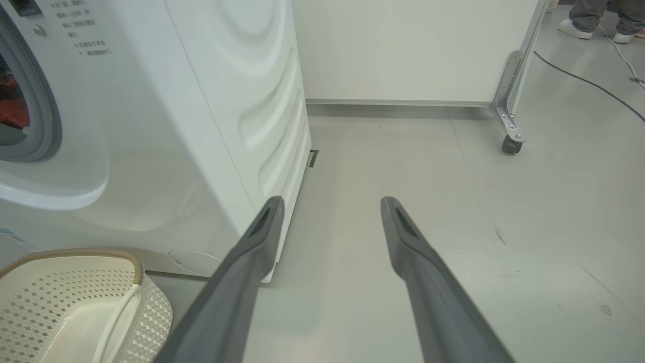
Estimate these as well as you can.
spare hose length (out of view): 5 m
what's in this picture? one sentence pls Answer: A gripper's two grey fingers point out over a pale floor, with a white front-loading washing machine and a perforated laundry-style basket on the left.
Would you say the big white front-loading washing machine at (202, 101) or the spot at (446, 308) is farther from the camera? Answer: big white front-loading washing machine at (202, 101)
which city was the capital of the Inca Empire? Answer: Cusco
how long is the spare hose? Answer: 5 m
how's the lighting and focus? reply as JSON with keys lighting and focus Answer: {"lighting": "bright and even", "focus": "slightly soft"}
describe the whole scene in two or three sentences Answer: The view looks down at a smooth grey-green floor, with two dark grey gripper fingers reaching in from the bottom. A white washing machine and a cream basket with a brown rim are on the left. At the back there's a white panel, a metal stand foot on a wheel, some cables and part of a person's legs in light shoes.
